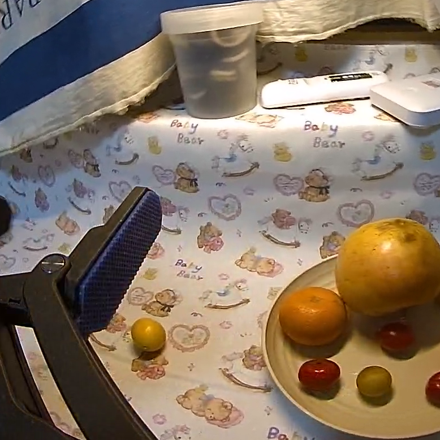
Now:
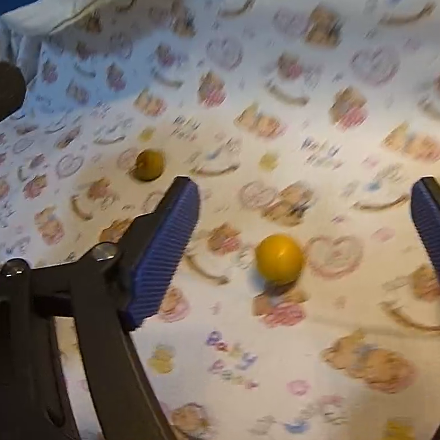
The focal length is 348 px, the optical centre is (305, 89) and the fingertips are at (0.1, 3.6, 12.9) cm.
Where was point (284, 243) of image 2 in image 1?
[150, 322]
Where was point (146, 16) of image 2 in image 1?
[65, 155]
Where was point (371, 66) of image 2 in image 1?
[223, 207]
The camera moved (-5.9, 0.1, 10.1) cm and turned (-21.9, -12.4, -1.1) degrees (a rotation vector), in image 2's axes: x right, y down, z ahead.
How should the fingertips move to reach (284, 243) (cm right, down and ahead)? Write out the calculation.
In image 1: (150, 322)
Lens distortion: too large to triangulate
Depth ≈ 17.9 cm
Right of the camera ≈ -1.2 cm
Down from the camera ≈ 8.5 cm
Offset = (right, down, depth) - fingertips = (-1.2, 8.5, 17.9) - (0.1, 3.6, 12.9) = (-1.3, 4.9, 5.0) cm
Between the fingers? no
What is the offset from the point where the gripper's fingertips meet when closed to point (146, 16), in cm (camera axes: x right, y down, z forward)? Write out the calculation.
In image 1: (65, 155)
Lens distortion: too large to triangulate
Depth ≈ 30.7 cm
Right of the camera ≈ -15.4 cm
Down from the camera ≈ -7.1 cm
Offset = (right, down, depth) - fingertips = (-15.4, -7.1, 30.7) - (0.1, 3.6, 12.9) = (-15.5, -10.7, 17.8) cm
Between the fingers? no
